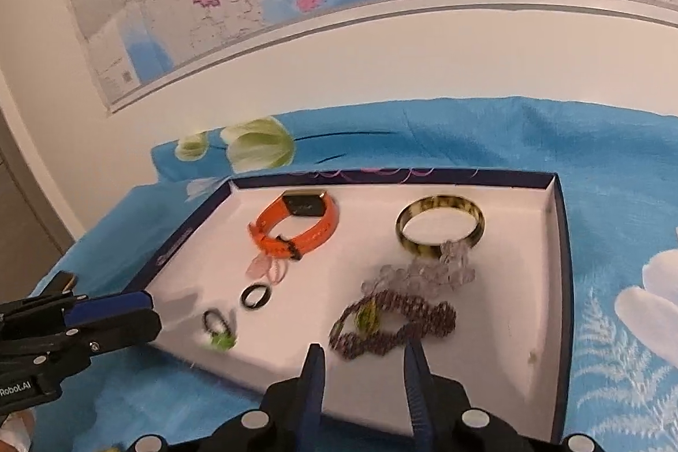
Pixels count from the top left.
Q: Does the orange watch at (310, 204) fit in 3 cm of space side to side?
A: No
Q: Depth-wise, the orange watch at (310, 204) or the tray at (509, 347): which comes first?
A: tray
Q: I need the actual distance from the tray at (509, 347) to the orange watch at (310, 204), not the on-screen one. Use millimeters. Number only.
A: 188
